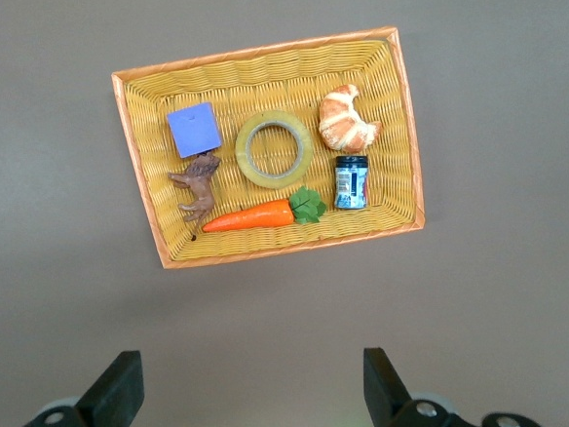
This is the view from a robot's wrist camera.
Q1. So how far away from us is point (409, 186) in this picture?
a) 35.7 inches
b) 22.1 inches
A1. b

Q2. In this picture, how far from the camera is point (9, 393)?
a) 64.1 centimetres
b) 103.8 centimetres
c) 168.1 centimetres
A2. a

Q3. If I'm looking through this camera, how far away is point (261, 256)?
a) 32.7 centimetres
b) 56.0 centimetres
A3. b

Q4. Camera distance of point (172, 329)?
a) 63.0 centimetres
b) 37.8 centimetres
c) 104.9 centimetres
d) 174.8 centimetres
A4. a

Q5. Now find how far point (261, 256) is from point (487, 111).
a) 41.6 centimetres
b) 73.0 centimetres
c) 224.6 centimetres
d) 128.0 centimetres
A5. a

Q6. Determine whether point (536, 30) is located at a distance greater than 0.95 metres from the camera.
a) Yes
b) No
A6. b

